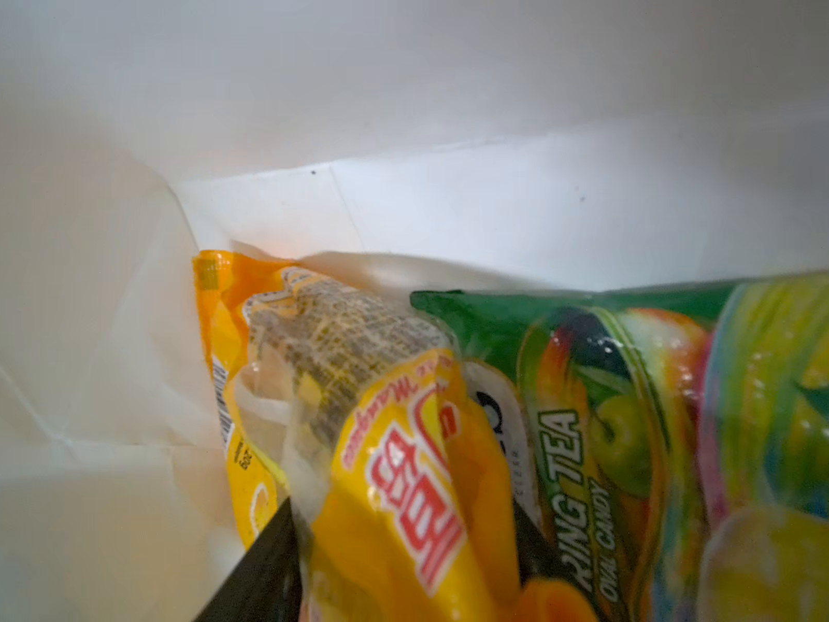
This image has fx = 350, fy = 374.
[INFO] the orange-yellow packet @ (400, 457) from fingertips, gripper axes: 0.1 inches left, then 1.3 inches up, then 0.5 inches back
